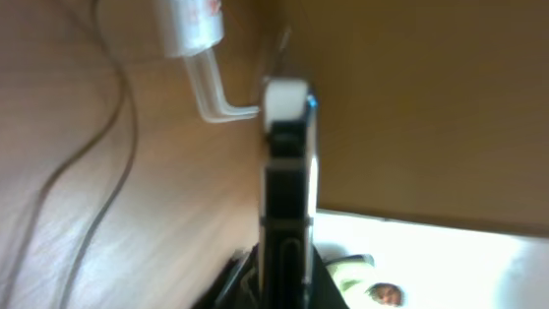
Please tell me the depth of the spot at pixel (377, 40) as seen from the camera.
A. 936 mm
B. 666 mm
B
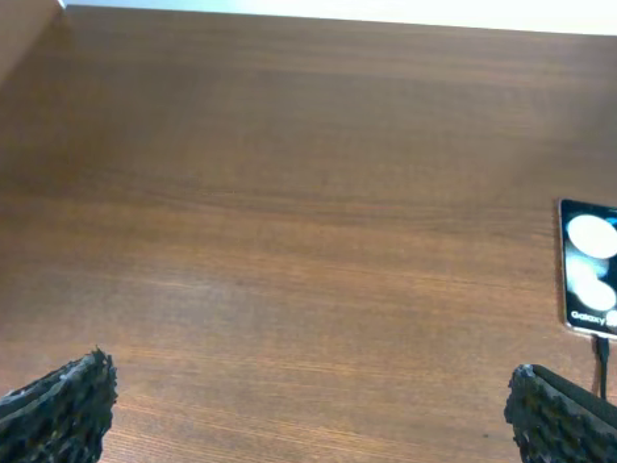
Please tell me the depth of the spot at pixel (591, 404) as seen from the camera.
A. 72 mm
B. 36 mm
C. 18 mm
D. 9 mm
A
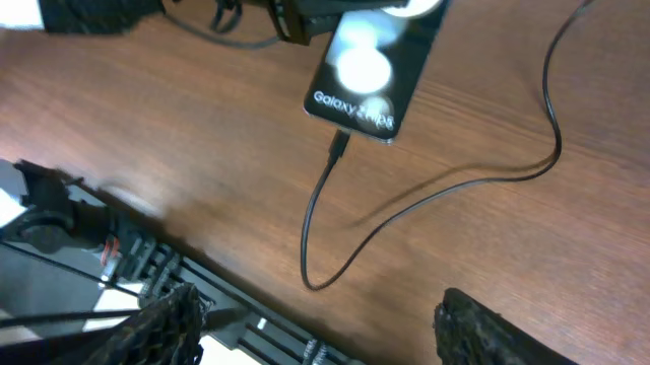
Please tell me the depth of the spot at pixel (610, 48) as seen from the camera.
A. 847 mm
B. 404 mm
B
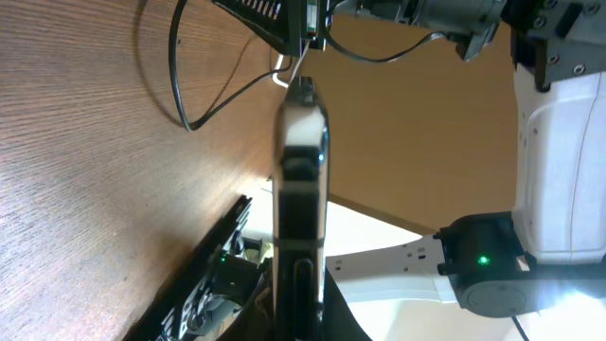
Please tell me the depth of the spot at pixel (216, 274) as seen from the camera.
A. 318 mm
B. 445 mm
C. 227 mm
B
